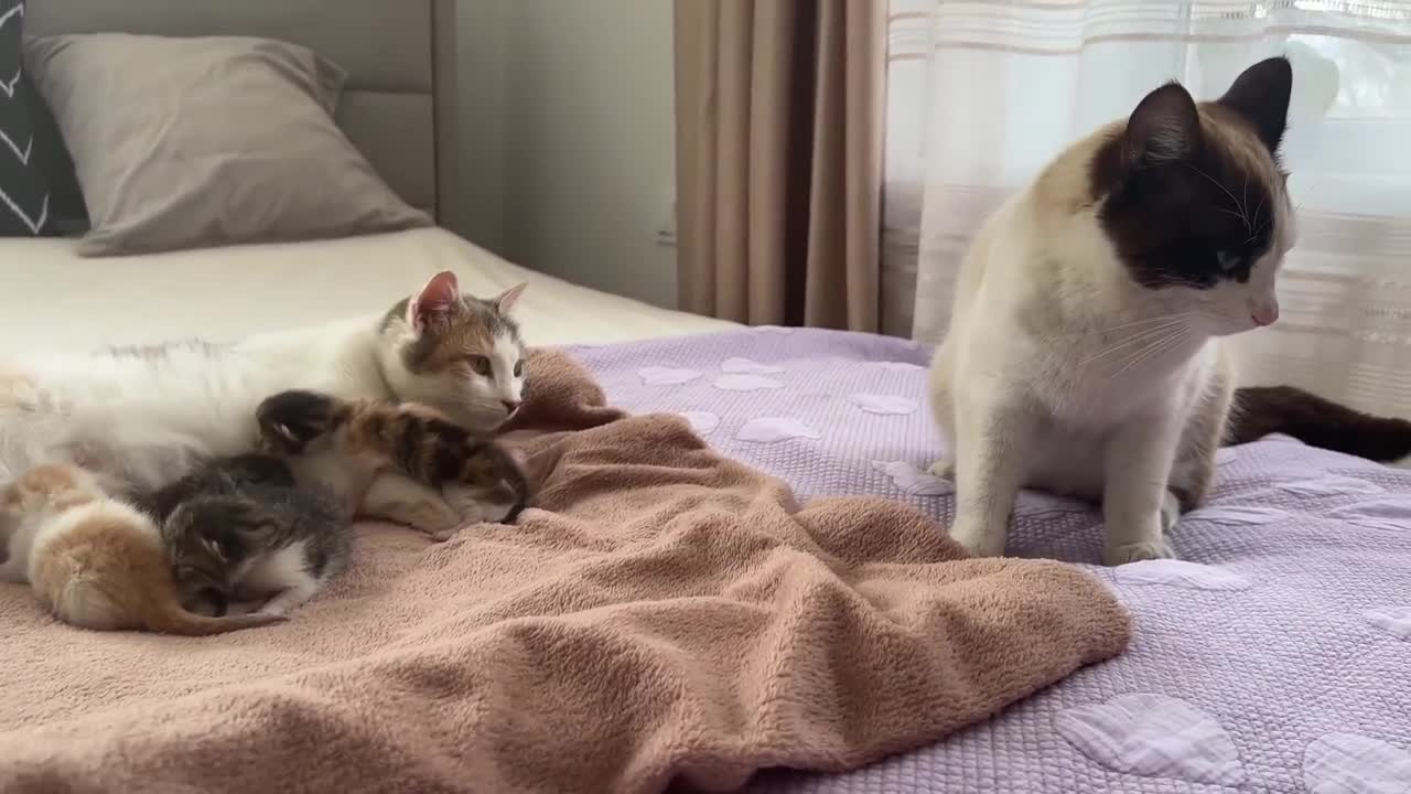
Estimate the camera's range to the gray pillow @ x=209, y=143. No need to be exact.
7 feet.
